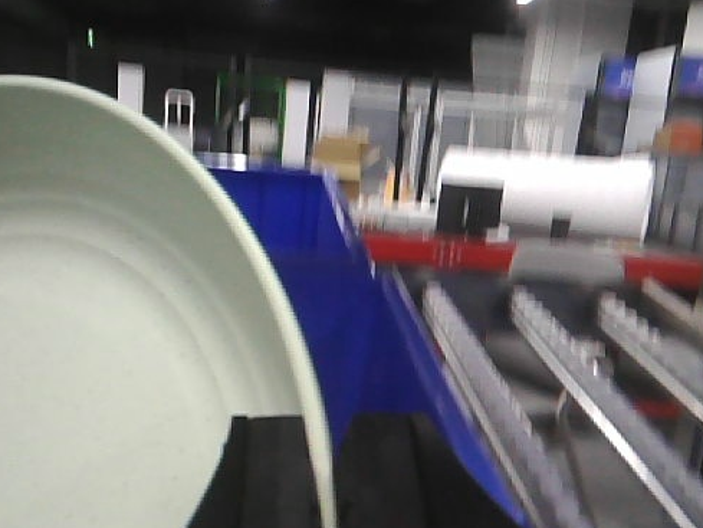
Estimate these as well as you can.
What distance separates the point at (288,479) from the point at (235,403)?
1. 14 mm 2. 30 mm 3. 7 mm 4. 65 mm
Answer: 4
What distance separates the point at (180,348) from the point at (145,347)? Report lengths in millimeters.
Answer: 10 mm
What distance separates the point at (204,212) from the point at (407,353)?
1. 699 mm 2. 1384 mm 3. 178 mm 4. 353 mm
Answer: 4
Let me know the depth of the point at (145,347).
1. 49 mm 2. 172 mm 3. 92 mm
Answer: 2
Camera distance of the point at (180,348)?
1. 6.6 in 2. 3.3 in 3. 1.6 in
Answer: 1
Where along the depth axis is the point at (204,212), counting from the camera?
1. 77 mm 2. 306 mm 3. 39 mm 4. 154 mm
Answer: 4
